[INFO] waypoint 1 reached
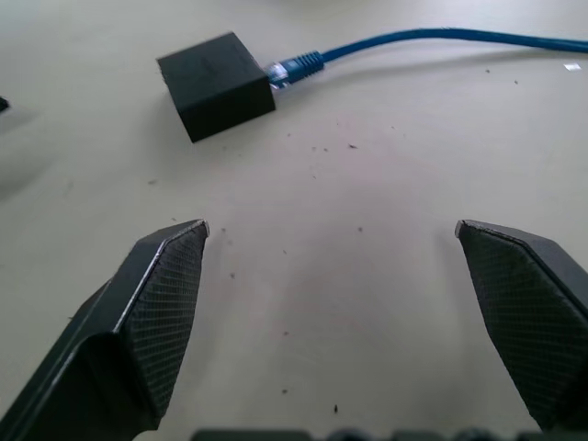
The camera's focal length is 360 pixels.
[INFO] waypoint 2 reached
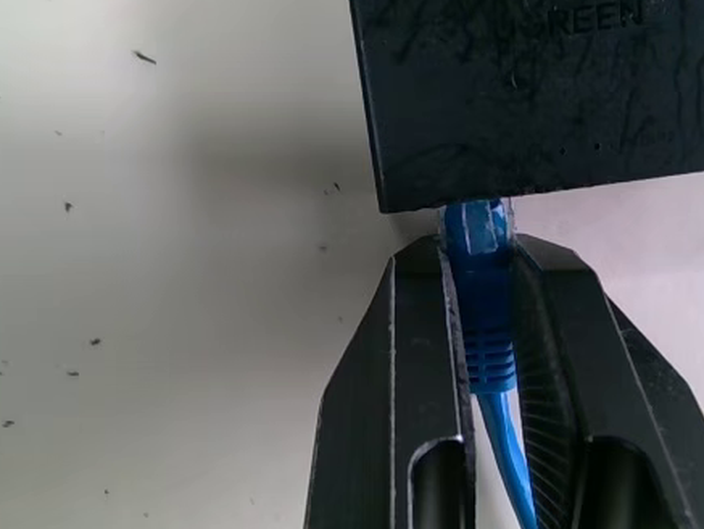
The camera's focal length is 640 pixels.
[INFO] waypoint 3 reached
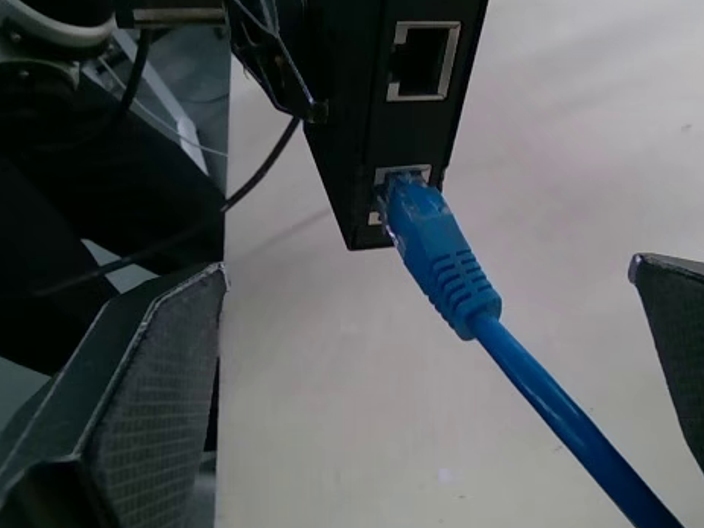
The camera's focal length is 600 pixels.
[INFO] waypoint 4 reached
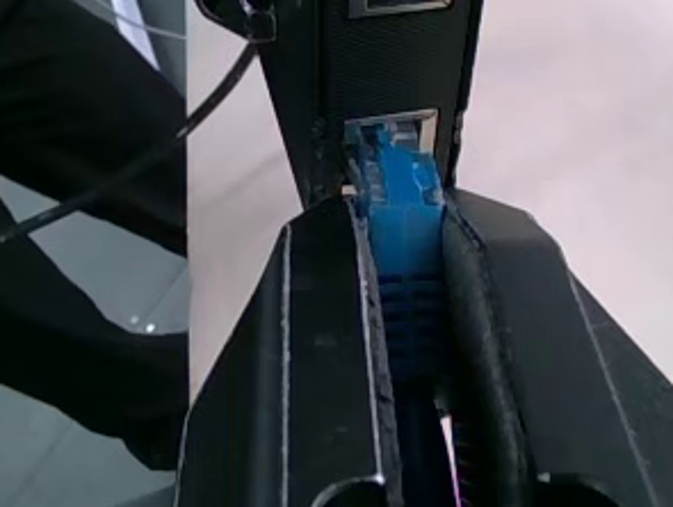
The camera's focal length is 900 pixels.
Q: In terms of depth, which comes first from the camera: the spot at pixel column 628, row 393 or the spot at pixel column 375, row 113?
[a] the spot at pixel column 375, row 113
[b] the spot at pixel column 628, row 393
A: [b] the spot at pixel column 628, row 393
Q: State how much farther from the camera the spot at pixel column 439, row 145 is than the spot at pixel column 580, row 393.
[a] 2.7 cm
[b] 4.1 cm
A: [b] 4.1 cm
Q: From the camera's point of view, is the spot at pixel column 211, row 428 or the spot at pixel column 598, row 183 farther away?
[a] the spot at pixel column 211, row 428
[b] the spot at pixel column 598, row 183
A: [b] the spot at pixel column 598, row 183
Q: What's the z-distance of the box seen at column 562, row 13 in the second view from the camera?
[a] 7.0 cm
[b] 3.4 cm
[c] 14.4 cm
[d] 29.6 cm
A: [a] 7.0 cm
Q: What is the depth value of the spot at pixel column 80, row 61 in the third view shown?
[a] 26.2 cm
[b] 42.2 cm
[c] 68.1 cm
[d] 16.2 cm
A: [a] 26.2 cm
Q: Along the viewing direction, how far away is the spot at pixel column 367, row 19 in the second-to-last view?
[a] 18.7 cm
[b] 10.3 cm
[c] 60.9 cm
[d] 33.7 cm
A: [b] 10.3 cm
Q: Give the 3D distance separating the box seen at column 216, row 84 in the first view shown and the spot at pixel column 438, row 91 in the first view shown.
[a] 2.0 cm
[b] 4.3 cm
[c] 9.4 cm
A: [c] 9.4 cm
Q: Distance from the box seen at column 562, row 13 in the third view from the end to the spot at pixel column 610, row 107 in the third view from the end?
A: 1.2 cm.
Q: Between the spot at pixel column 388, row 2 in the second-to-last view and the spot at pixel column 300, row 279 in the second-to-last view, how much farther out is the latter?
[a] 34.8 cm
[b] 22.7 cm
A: [b] 22.7 cm
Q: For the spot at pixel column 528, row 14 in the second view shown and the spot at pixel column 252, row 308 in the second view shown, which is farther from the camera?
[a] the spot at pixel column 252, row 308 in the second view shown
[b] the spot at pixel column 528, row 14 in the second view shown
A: [a] the spot at pixel column 252, row 308 in the second view shown
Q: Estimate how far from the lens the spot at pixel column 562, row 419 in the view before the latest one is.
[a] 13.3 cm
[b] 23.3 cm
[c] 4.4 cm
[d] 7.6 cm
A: [d] 7.6 cm
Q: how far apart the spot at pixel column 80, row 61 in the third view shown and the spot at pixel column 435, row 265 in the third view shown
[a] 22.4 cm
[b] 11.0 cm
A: [a] 22.4 cm
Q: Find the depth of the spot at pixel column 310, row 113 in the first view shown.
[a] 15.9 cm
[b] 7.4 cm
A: [a] 15.9 cm
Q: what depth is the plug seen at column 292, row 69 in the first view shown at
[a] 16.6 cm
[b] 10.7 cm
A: [a] 16.6 cm
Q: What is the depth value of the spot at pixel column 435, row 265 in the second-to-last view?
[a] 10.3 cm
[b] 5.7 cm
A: [a] 10.3 cm
